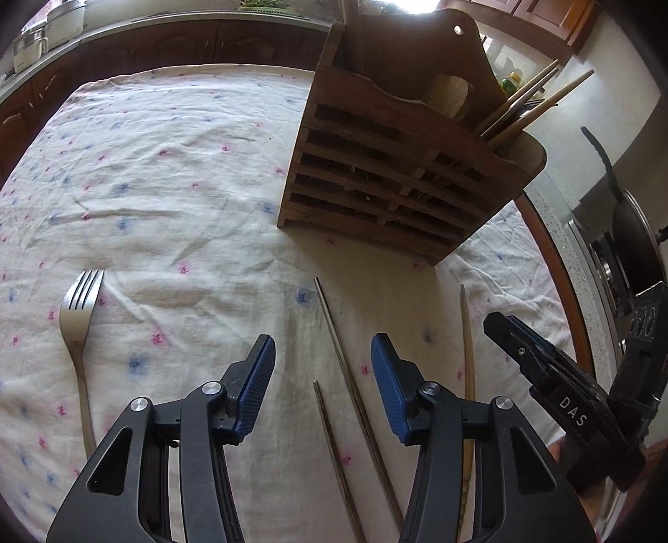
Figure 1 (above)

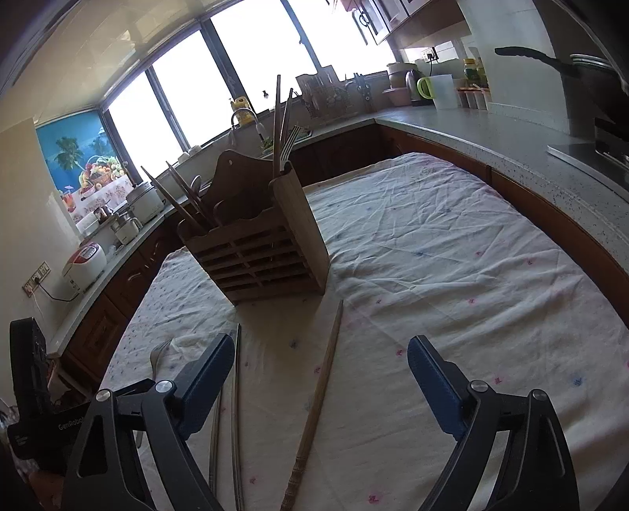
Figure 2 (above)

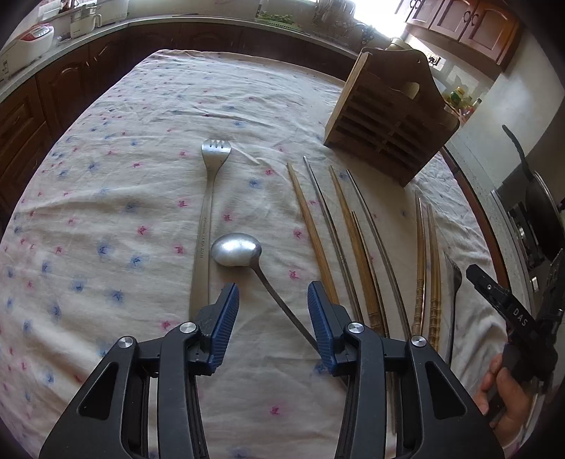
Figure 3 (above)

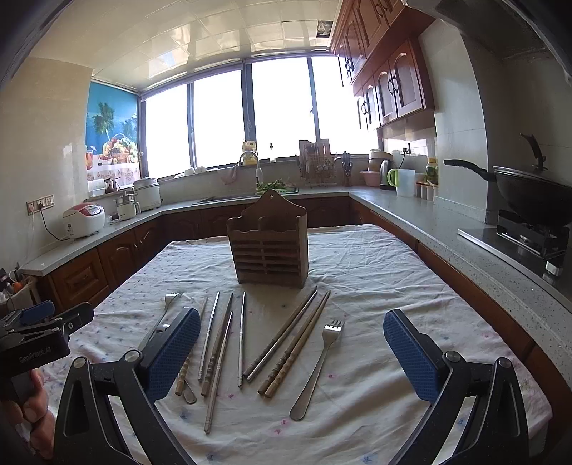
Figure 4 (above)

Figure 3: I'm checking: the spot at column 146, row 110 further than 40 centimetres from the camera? nope
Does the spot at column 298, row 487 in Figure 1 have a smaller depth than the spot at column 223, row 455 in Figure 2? yep
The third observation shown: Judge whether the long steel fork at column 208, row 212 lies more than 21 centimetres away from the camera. nope
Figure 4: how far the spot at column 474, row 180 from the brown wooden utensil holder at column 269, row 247 77.1 centimetres
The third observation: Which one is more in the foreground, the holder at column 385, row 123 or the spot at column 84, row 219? the spot at column 84, row 219
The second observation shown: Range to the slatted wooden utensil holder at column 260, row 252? 25.6 centimetres
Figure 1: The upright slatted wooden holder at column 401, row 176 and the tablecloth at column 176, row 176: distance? 17.0 centimetres
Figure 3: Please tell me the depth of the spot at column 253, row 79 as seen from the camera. 33.2 centimetres
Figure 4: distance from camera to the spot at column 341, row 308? 34.9 centimetres
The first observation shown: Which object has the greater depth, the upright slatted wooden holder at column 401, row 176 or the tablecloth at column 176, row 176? the tablecloth
